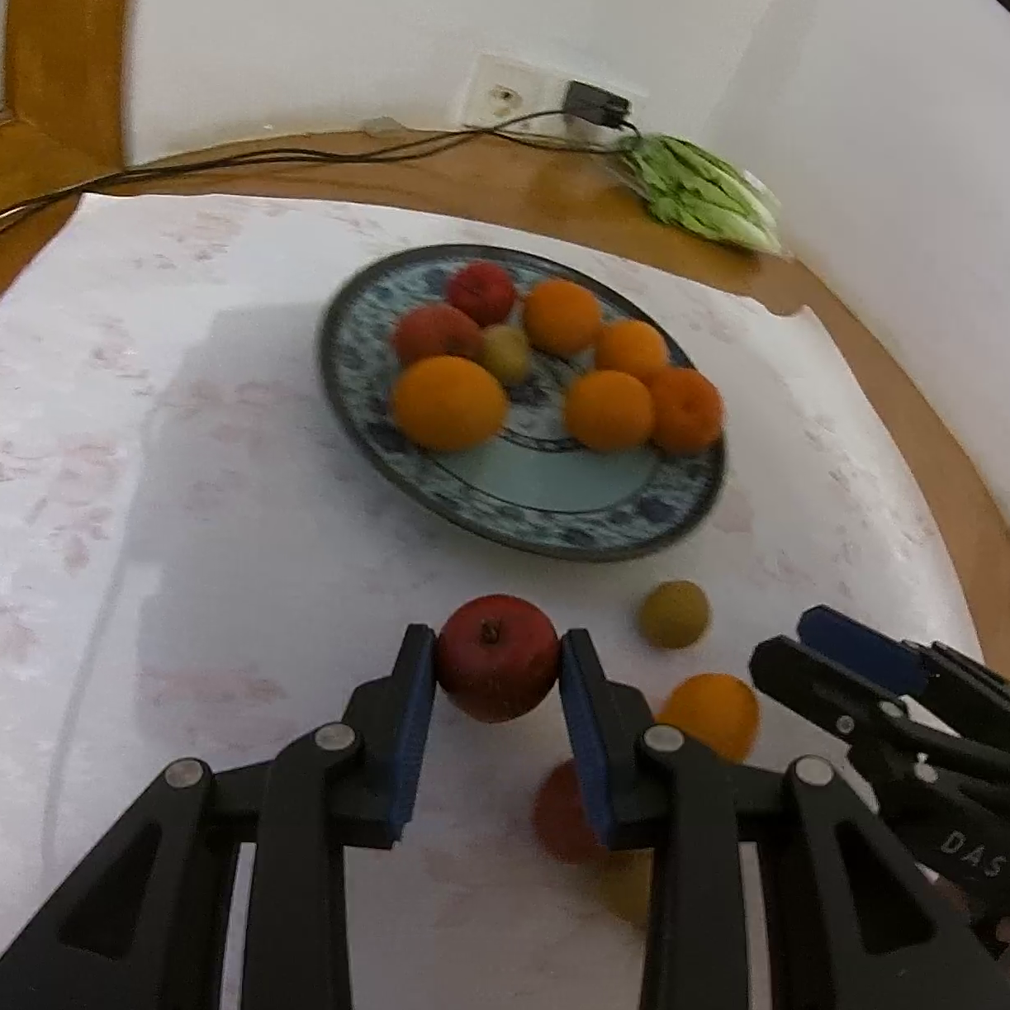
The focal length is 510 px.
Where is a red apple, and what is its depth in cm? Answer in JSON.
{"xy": [498, 656], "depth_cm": 10.8}
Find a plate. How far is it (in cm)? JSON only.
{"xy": [556, 517], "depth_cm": 17.4}
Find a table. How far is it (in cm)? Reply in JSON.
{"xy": [101, 525], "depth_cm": 12.7}
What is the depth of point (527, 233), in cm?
31.2
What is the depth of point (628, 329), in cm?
20.5
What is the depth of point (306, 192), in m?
0.280
